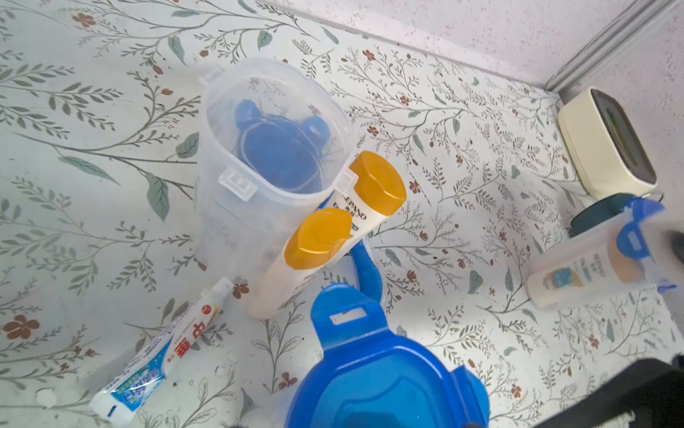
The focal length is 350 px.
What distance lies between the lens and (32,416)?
197 millimetres

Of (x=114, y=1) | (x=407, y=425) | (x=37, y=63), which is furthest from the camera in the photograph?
(x=114, y=1)

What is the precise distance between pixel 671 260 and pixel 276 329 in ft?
0.80

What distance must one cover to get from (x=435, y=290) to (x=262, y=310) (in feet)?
0.60

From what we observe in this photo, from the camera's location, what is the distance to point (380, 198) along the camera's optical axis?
23.4 centimetres

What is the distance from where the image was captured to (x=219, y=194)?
184mm

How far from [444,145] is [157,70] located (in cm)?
33.0

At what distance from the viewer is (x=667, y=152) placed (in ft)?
2.02

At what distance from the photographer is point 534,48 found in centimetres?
66.5

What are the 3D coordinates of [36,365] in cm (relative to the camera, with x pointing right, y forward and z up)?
(-17.8, 20.8, -8.4)

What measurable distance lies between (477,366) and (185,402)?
26.3 centimetres

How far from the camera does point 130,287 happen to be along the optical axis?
24.6 centimetres

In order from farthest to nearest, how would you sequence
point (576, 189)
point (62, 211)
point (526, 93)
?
point (526, 93) > point (576, 189) > point (62, 211)

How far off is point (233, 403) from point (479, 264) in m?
0.29

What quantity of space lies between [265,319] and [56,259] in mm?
138

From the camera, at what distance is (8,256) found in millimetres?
227

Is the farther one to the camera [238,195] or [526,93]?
[526,93]

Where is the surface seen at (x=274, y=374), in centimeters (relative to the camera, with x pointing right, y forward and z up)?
(-5.0, 25.6, -11.3)

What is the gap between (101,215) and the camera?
0.26 metres

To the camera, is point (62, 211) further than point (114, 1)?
No

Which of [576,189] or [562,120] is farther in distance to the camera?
[562,120]

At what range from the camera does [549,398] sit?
351 mm

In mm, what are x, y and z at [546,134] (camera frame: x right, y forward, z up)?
(360, 603, 128)
